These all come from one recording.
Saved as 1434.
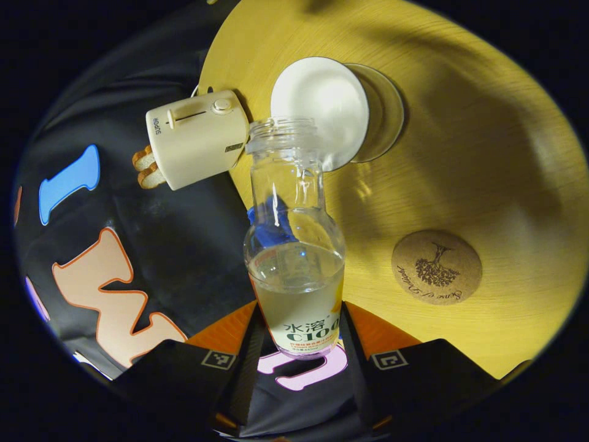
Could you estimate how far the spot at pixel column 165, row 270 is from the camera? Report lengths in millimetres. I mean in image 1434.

368

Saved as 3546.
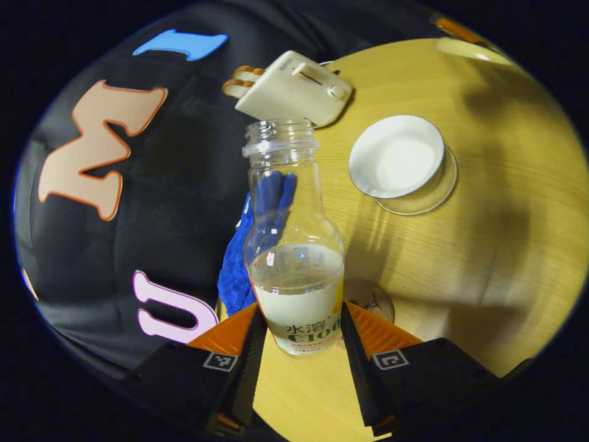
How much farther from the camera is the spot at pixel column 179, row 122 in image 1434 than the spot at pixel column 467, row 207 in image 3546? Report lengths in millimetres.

87

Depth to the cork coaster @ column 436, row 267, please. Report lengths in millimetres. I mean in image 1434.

139

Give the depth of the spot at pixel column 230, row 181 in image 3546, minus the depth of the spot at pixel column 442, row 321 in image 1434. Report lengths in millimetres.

316

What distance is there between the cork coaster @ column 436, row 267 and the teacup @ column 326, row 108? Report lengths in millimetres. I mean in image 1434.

182

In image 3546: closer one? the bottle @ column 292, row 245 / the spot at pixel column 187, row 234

bottle @ column 292, row 245

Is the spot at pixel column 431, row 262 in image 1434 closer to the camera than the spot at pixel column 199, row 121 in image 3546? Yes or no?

yes

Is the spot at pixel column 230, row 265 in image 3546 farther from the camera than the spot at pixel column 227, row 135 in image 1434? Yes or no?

yes

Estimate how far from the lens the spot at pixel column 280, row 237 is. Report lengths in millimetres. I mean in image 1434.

93

